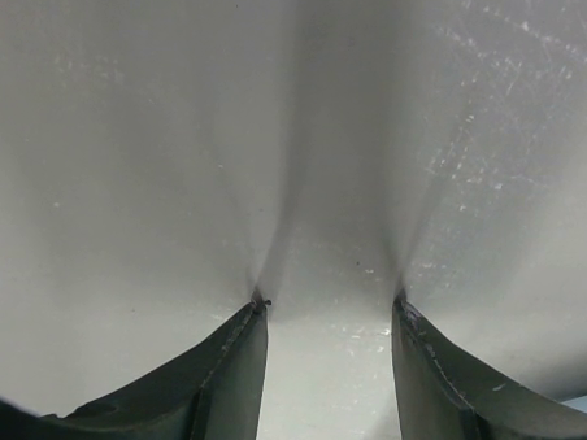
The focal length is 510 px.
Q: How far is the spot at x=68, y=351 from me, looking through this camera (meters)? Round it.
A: It's about 0.17 meters away.
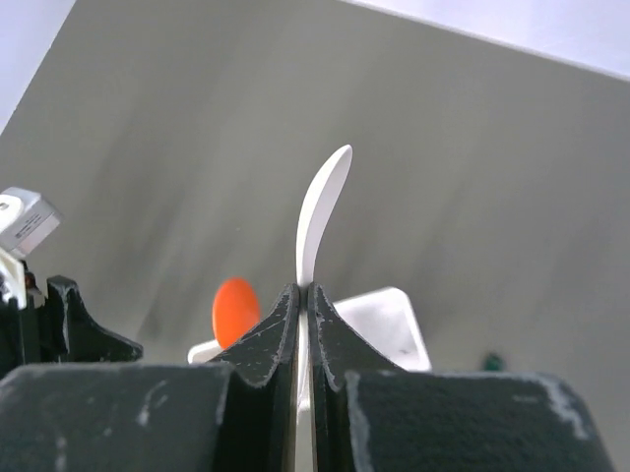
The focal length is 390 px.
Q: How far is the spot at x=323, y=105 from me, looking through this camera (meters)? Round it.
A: It's about 0.37 meters away.
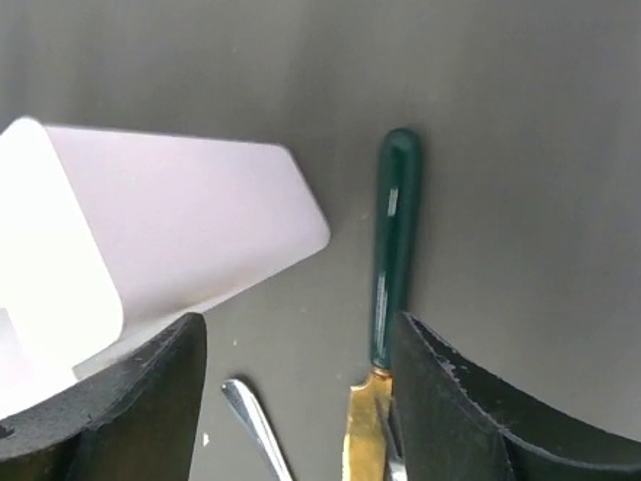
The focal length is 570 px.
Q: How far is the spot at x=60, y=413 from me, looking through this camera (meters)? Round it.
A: It's about 0.08 meters away.
